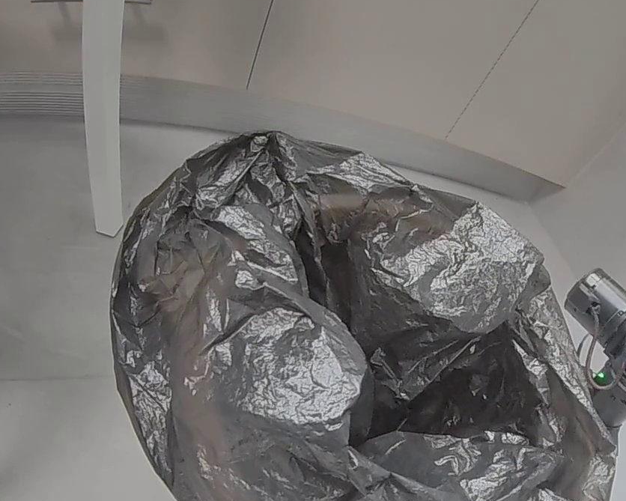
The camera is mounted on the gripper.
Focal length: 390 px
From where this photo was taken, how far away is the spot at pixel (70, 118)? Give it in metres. about 0.602m
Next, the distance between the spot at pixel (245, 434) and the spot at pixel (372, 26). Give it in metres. about 0.599m
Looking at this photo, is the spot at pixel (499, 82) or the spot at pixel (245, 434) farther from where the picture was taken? the spot at pixel (499, 82)
